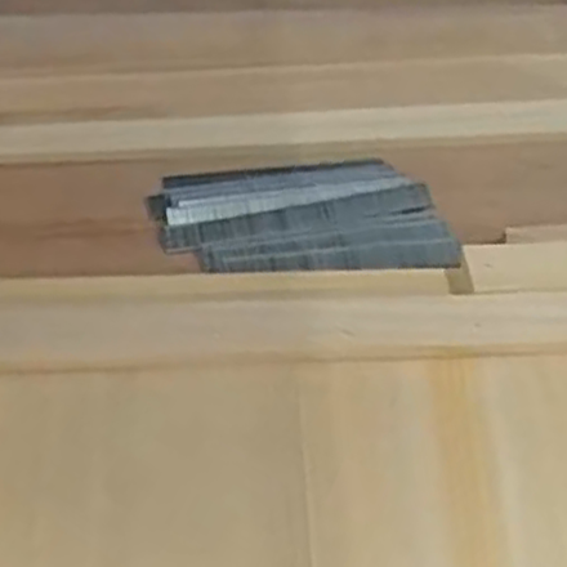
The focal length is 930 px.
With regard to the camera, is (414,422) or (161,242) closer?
(414,422)

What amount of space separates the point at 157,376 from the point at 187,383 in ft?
0.043

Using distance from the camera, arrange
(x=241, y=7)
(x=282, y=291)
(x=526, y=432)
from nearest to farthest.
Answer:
(x=526, y=432) → (x=282, y=291) → (x=241, y=7)

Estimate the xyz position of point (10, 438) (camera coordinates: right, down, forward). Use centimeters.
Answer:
(-10.9, 6.2, 36.6)

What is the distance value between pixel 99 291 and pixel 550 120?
25.8cm

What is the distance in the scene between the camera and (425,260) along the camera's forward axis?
437 millimetres

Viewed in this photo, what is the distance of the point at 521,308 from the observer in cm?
40.6

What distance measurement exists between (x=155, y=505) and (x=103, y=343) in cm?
8.2

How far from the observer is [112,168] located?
48.1 cm

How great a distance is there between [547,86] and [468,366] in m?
0.194

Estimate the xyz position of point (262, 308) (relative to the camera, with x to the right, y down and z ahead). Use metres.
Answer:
(-0.009, 0.011, 0.410)

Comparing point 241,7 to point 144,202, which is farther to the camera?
point 241,7

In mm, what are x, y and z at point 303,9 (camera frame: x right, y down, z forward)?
(12, -162, 560)

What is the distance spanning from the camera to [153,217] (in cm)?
45.9

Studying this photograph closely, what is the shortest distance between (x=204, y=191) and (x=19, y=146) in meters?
0.102

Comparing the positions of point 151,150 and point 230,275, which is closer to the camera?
point 230,275

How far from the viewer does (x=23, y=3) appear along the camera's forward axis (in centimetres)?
56.8

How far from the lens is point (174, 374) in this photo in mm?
393

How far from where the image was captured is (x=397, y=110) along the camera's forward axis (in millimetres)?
500

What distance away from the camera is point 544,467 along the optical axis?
1.204 ft

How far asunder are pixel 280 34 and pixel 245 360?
0.226 m

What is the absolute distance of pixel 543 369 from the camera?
39.5cm

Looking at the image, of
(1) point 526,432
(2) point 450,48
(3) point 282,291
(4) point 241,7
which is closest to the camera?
(1) point 526,432
